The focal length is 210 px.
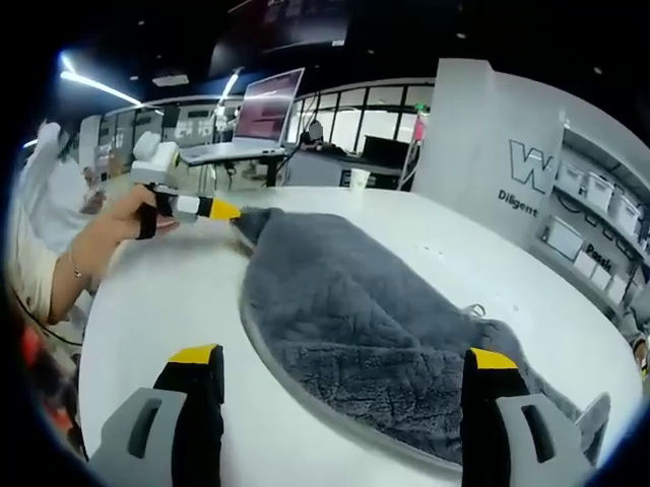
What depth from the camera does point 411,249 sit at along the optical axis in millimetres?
415

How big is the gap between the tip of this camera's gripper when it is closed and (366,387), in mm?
37

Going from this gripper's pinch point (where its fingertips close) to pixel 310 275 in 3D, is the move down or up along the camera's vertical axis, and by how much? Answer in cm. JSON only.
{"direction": "up", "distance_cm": 2.8}

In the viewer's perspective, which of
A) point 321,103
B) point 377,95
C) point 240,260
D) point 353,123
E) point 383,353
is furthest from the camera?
point 321,103

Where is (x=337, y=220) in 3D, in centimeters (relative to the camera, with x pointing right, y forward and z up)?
(0.2, 46.2, 7.0)

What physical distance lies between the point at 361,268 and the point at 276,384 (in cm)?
20.1

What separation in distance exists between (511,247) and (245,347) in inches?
36.13

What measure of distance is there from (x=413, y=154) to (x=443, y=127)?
56.9cm

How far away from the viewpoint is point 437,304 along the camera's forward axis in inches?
10.19

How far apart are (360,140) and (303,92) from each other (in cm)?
278.3

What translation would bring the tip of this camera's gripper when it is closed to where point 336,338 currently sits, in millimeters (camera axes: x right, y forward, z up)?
(-11, 56, -21)

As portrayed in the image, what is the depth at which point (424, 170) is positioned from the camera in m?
2.519

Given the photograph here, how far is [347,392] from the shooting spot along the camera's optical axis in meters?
0.126

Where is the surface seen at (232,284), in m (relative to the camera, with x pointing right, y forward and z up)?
(-0.125, 0.234, -0.037)

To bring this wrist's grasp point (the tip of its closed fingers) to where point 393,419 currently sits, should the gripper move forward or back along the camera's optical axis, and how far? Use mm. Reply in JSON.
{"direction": "back", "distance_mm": 20}

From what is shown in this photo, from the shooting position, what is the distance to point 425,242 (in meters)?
0.459

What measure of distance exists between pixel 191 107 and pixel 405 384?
275.38 inches

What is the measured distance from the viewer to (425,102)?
2764 mm

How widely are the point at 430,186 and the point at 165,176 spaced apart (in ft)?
9.301

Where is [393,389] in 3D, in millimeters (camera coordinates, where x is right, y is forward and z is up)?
(38, 119, -90)

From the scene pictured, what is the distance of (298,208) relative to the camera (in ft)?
1.669

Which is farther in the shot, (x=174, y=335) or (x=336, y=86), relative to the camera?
(x=336, y=86)

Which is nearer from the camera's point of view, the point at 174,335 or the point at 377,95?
the point at 174,335

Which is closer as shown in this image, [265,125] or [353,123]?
[265,125]

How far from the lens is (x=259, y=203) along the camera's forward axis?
502 mm

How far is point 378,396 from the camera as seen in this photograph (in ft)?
0.388

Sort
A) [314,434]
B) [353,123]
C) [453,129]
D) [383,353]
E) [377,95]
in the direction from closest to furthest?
1. [314,434]
2. [383,353]
3. [453,129]
4. [377,95]
5. [353,123]
